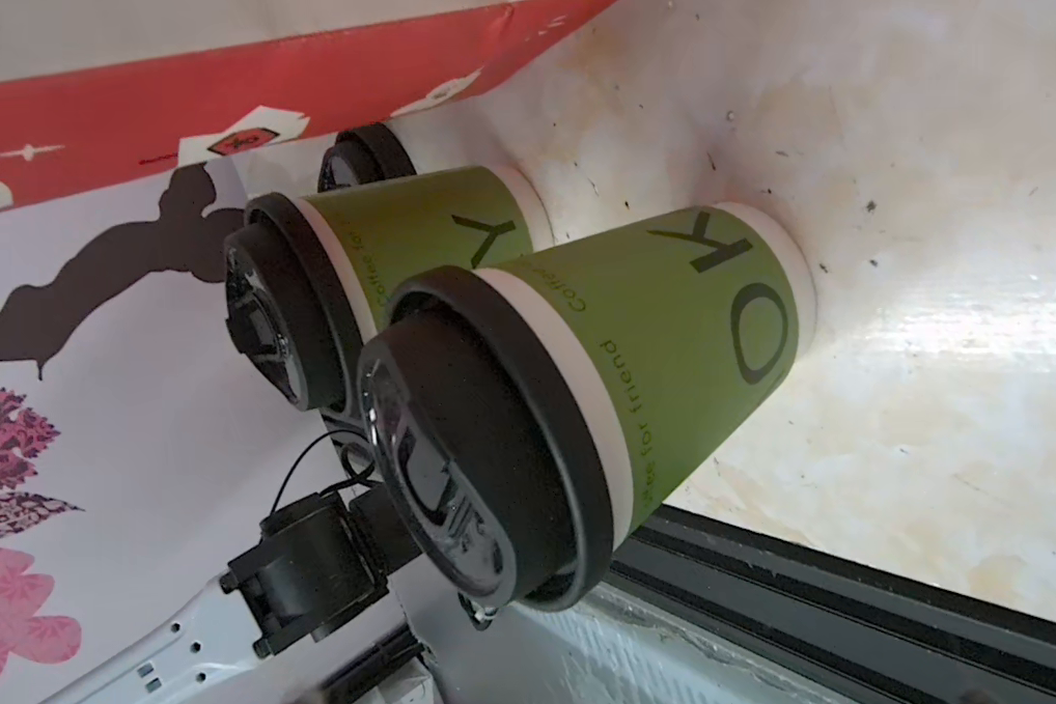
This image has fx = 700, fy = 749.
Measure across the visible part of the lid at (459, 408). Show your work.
True span ~ 8.4 cm
Edges: (393, 298), (574, 600)
Span in pixels = sqrt((574 - 393)**2 + (600 - 298)**2) = 352 px
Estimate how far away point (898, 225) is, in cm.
19.6
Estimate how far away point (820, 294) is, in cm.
22.5
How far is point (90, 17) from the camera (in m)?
0.135
